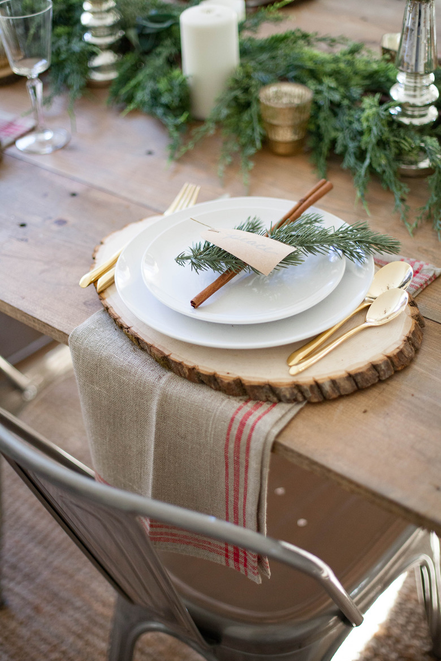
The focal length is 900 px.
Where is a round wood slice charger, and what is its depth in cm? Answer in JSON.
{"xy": [272, 364], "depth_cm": 91.1}
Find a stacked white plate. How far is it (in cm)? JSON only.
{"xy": [246, 292], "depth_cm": 95.7}
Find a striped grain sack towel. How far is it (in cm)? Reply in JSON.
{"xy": [174, 440], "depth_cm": 93.8}
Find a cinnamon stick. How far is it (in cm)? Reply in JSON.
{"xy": [285, 220], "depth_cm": 103.4}
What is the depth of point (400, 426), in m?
0.875
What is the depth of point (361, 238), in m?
0.969
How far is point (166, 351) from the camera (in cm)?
93.3
